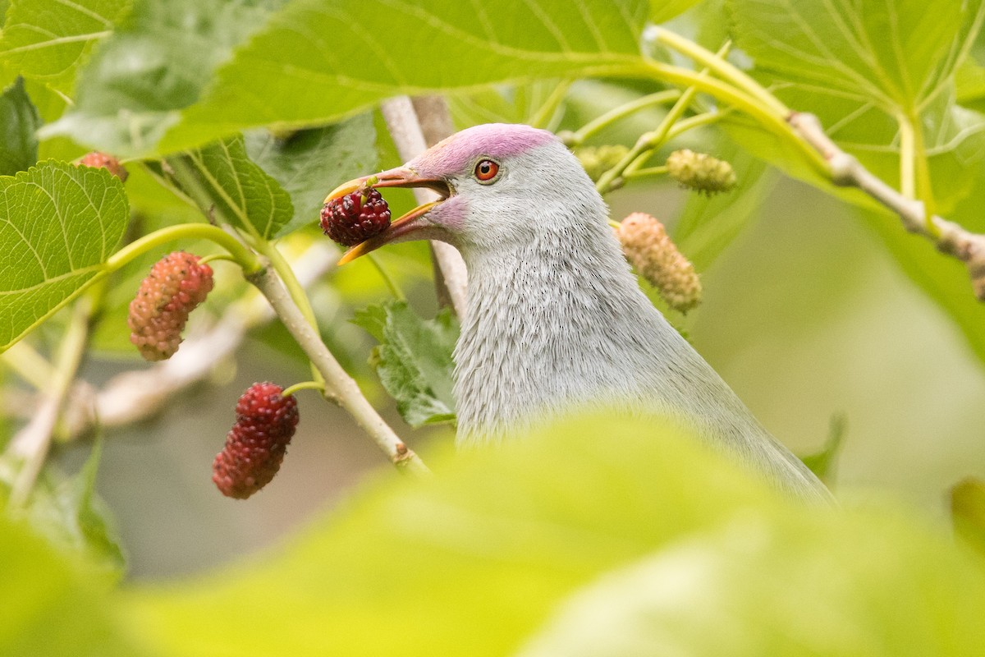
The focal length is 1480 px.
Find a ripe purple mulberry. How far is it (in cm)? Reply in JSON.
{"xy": [255, 441], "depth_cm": 30.4}
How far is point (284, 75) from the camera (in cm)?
24.4
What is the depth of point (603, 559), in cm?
17.3
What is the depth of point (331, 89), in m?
0.250
